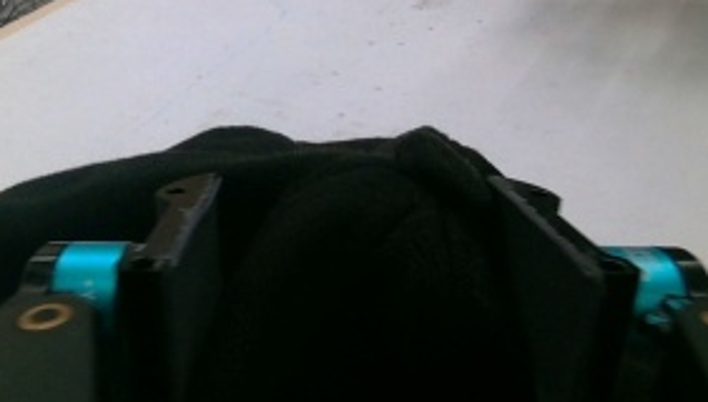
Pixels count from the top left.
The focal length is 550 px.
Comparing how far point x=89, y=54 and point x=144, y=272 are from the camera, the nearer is point x=144, y=272.
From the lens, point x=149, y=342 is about 73mm away.
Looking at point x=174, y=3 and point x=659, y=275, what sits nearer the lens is point x=659, y=275.
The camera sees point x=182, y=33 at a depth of 392mm.
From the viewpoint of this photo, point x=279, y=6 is 413mm away.
